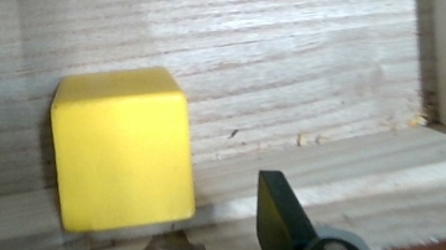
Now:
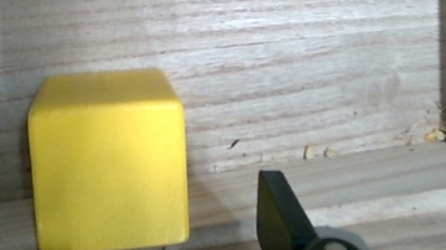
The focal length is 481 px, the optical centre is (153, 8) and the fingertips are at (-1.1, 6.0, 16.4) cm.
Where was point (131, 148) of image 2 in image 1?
[142, 138]
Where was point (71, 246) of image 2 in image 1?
[91, 223]
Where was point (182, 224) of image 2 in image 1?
[189, 204]
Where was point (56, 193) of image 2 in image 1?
[76, 178]
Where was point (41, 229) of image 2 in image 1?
[64, 209]
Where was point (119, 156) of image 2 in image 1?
[131, 145]
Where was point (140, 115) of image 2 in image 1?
[149, 109]
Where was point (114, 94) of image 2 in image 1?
[125, 91]
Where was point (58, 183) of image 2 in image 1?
[78, 170]
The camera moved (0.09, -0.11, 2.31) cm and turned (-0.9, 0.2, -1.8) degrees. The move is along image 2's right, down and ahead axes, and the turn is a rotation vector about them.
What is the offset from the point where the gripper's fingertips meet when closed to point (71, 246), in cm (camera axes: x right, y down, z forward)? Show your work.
Match in image 1: (91, 223)
Lens distortion: small
Corrected for the turn = (91, 223) rotated by (0.9, -0.2, 1.8) degrees = (83, 212)
Parallax in y = 212 - 246 = -34 px
Pixels from centre = 212 - 8 = 204 px
Depth = (focal length * move down - pixels from centre * move ahead) / parallax = (481 * (-0.11) - 204 * 2.31) / (-34) = (-52.91 - 471.24) / (-34) = -524.15 / (-34) = 15.4 cm
Right of the camera = (x - centre x) * depth / focal length = (71 - 153) * 15.4 / 481 = -2.6 cm
Down from the camera = (y - centre y) * depth / focal length = (246 - 8) * 15.4 / 481 = 7.6 cm
From the fingertips = (right, down, depth) - fingertips = (-2.6, 7.6, 15.4) - (-1.1, 6.0, 16.4) = (-1.5, 1.6, -1.0) cm
If I closed now, would that point be between the fingertips? maybe
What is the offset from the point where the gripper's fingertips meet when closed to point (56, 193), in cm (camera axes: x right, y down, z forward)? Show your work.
Match in image 1: (76, 178)
Lens distortion: small
Corrected for the turn = (76, 178) rotated by (0.9, -0.2, 1.8) degrees = (70, 167)
Parallax in y = 167 - 193 = -26 px
Pixels from centre = 167 - 8 = 159 px
Depth = (focal length * move down - pixels from centre * move ahead) / parallax = (481 * (-0.11) - 159 * 2.31) / (-26) = (-52.91 - 367.29) / (-26) = -420.2 / (-26) = 16.2 cm
Right of the camera = (x - centre x) * depth / focal length = (56 - 153) * 16.2 / 481 = -3.3 cm
Down from the camera = (y - centre y) * depth / focal length = (193 - 8) * 16.2 / 481 = 6.2 cm
From the fingertips = (right, down, depth) - fingertips = (-3.3, 6.2, 16.2) - (-1.1, 6.0, 16.4) = (-2.2, 0.2, -0.2) cm
If I closed now, would that point be between the fingertips? maybe
